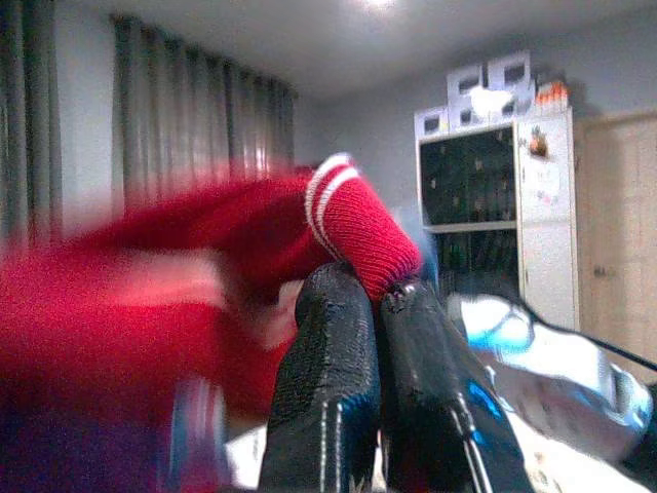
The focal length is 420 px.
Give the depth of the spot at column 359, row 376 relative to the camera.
It's about 6.2 cm away.
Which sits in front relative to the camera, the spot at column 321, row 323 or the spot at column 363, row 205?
the spot at column 321, row 323
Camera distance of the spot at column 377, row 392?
That's 6.2 cm.
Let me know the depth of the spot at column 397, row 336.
Approximately 6.8 cm.
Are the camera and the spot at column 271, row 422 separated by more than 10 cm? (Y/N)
N
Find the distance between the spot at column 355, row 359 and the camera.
Depth: 6.4 cm.
